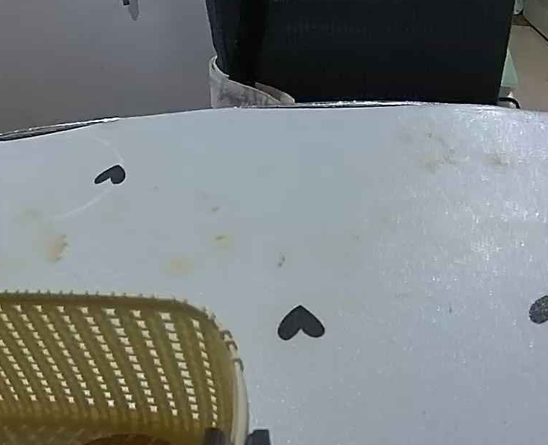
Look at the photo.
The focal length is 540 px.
**Question:** From the camera's point of view, is the counter at (410, 241) more than 70 centimetres away?
**Answer:** No

**Question:** So how far away from us is the dark chair at (363, 24) in this picture? Answer in a sentence.
**Answer:** Relative to the camera, the dark chair at (363, 24) sits at a depth of 60.2 centimetres.

**Question:** With the spot at pixel (151, 260) as zero, what's the depth of the spot at pixel (95, 171)? Answer in a sentence.
**Answer:** The offset in depth of the spot at pixel (95, 171) relative to the spot at pixel (151, 260) is 8.9 centimetres.

